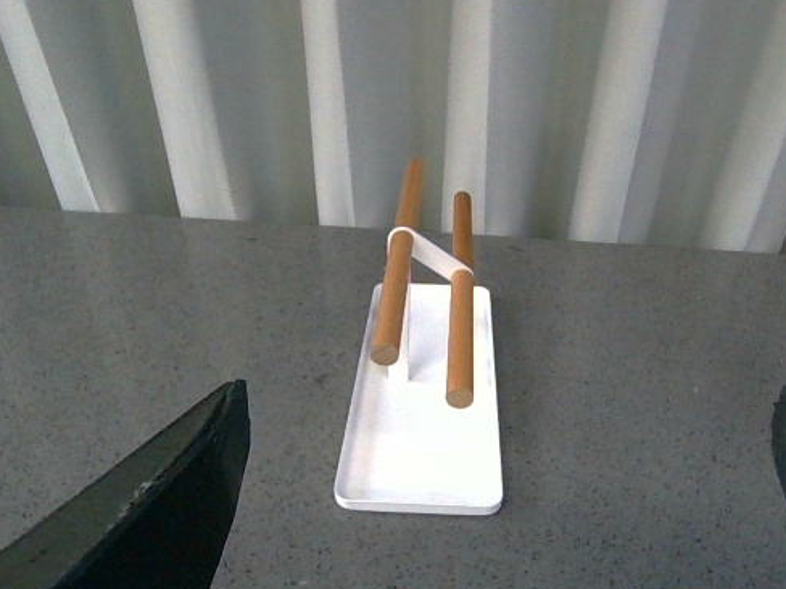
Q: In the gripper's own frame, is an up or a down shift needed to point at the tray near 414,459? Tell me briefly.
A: Move down.
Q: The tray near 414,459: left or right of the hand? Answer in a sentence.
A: To bring the tool in line with the tray near 414,459, nudge it left.
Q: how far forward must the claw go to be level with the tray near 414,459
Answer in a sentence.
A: Along where the gripper points, the separation between its tips and the tray near 414,459 is 23.4 cm.
